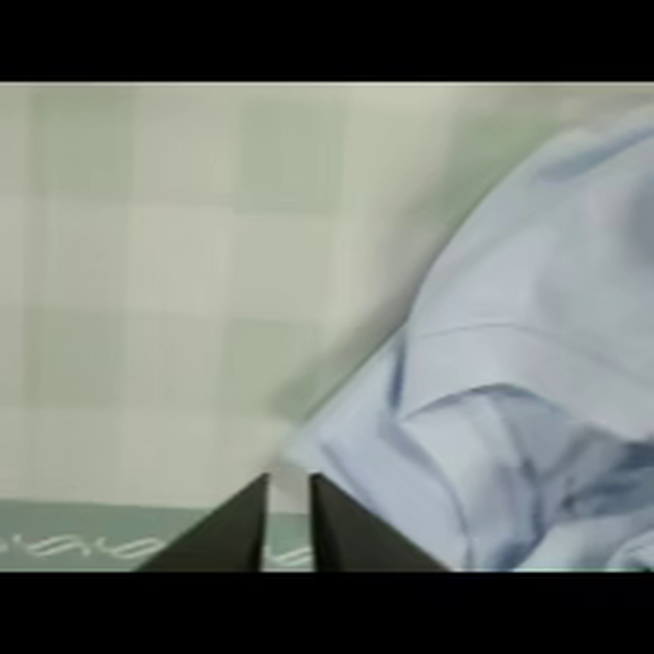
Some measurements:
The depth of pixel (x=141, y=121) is 255 mm.
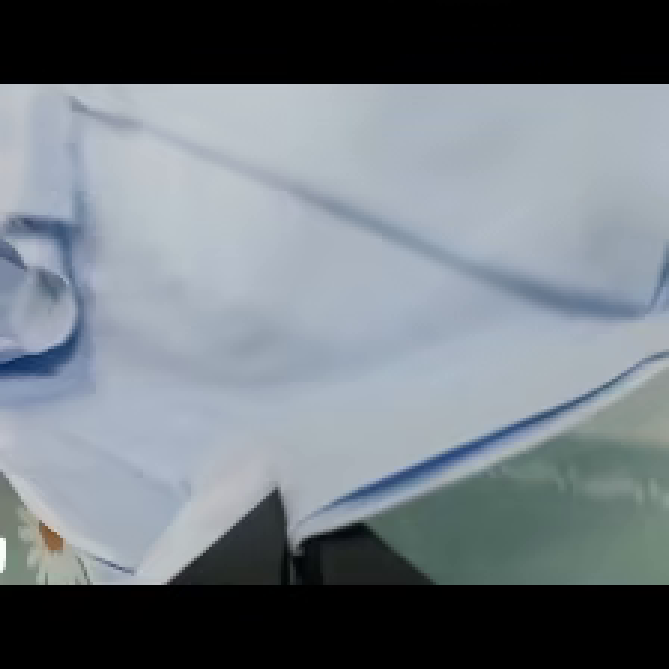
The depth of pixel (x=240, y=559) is 141 mm.
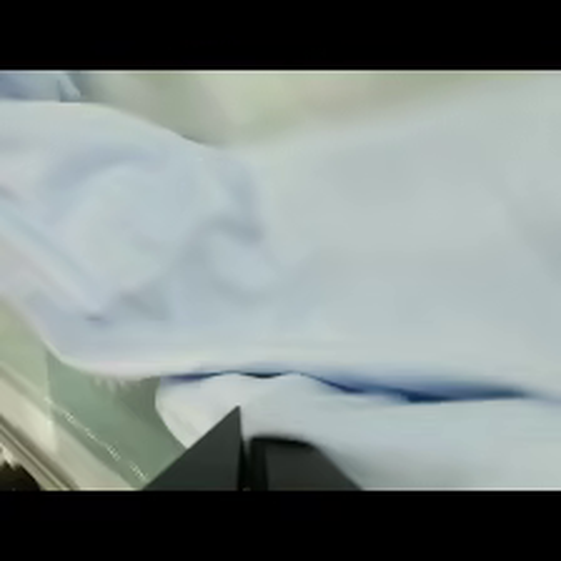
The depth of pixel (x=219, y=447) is 156 mm.
